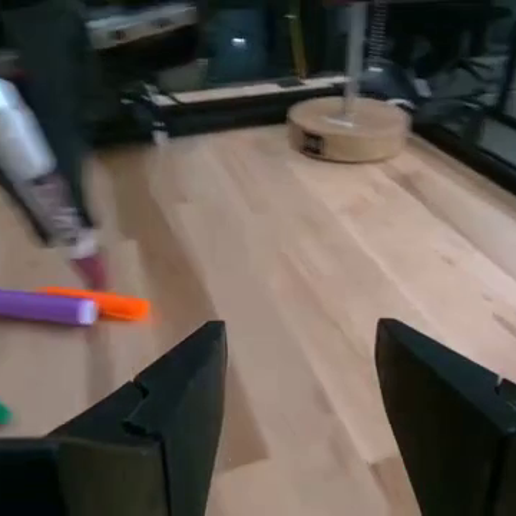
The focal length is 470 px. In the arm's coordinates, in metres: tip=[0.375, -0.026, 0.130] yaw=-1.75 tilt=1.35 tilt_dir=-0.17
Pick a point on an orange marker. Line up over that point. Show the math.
Orange marker: at (101, 303)
Going straight down, the gripper lands: below the picture
Gap right in the picture ≈ -0.129 m
Gap up in the picture ≈ 0.171 m
Picture right, in the arm's axes = (cos(yaw), sin(yaw)) = (cos(-1.75), sin(-1.75)) = (-0.178, -0.984)
Picture up, in the arm's axes = (-sin(yaw), cos(yaw)) = (0.984, -0.178)
Move = gap right · picture right + gap up · picture up = -0.129 · (-0.178, -0.984) + 0.171 · (0.984, -0.178) = (0.191, 0.096) m
New position = tip + move = (0.375, -0.026) + (0.191, 0.096) = (0.566, 0.070) m
Distance to move = √(0.191² + 0.096²) = 0.214 m
Already lined up (within 0.02 m)? 0.214 ≥ 0.02, so no
